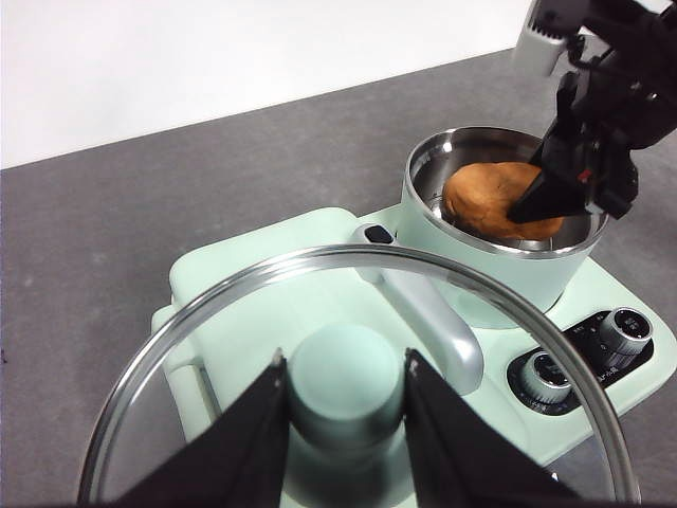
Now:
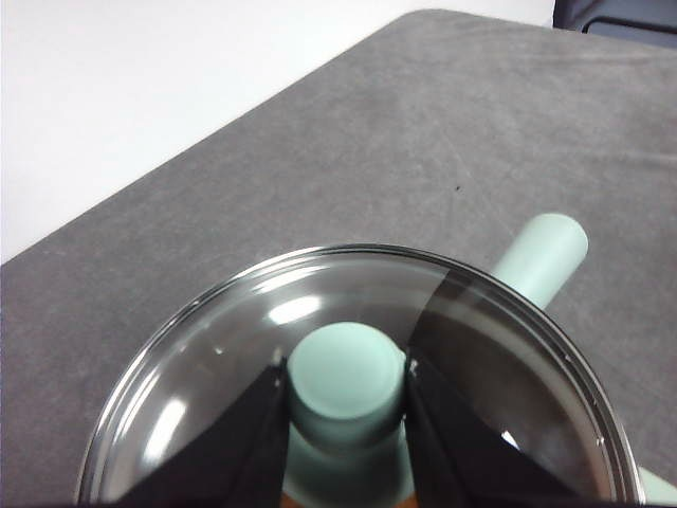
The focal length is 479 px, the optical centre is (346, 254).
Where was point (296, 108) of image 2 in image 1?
[472, 74]
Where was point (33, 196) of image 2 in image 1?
[305, 71]
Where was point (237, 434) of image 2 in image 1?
on the gripper
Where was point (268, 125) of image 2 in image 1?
[449, 79]
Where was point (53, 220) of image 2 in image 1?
[306, 91]
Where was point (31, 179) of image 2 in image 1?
[309, 60]
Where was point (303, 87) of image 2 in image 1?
[480, 62]
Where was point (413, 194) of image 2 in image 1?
hidden
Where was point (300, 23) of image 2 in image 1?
[496, 17]
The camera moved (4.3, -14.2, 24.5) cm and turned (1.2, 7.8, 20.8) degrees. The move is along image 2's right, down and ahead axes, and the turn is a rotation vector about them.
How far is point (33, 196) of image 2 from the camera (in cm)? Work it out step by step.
Match in image 1: (305, 71)
Lens distortion: small
With the camera's turn undone = (305, 71) rotated by (-1.2, -7.8, -20.8) degrees = (177, 116)
Disparity in x = 177 - 33 = 144 px
Pixels from centre = 177 - 346 = -169 px
Depth = (focal length * move right - pixels from centre * move ahead) / disparity = (479 * 4.3 - (-169) * 24.5) / 144 = (2059.7 - (-4140.5)) / 144 = 6200.2 / 144 = 43.1 cm
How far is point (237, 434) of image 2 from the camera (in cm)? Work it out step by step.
Match in image 1: it moves with the camera, so can't triangulate
Depth: about 8.4 cm
